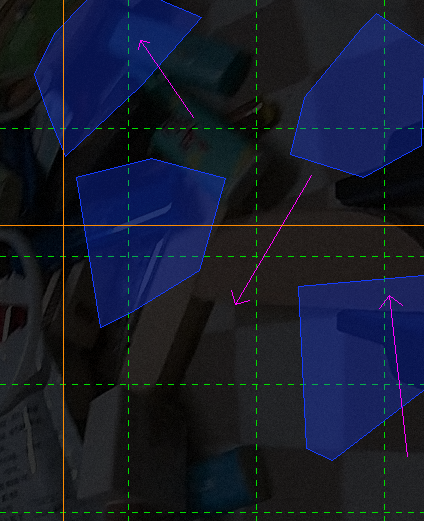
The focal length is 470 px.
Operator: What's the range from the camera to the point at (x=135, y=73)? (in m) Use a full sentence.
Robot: The range from the camera to the point at (x=135, y=73) is 0.172 m.
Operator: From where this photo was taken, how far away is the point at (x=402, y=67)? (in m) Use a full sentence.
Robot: The photo places the point at (x=402, y=67) at a depth of 0.122 m.
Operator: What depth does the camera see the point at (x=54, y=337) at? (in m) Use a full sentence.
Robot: From where the picture was taken, the point at (x=54, y=337) is about 0.164 m away.
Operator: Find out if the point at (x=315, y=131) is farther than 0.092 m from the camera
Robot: Yes
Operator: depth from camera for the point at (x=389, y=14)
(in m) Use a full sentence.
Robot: Seen from the camera, the point at (x=389, y=14) lies at a depth of 0.125 m.
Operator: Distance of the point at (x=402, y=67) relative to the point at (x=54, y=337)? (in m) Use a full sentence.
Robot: In the real scene, the point at (x=54, y=337) and the point at (x=402, y=67) are separated by 0.148 m, point to point.
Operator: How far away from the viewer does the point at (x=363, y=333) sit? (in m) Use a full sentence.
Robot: The scene depth at the point at (x=363, y=333) is 0.106 m.
